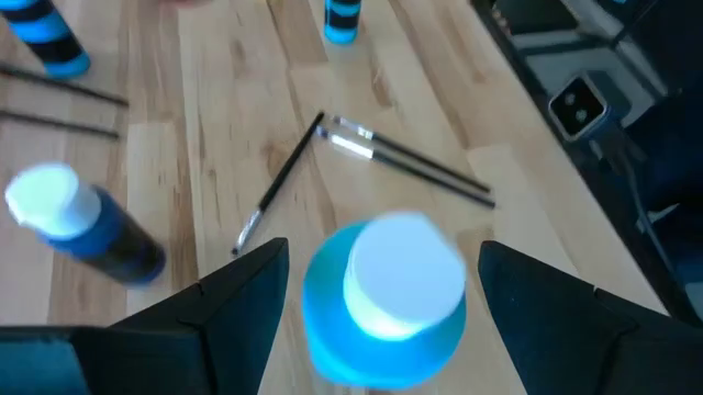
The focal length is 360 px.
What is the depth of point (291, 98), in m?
0.315
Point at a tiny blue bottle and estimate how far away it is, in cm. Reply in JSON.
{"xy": [79, 221], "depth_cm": 15.6}
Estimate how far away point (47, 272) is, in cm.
22.5
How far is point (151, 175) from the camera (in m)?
0.266
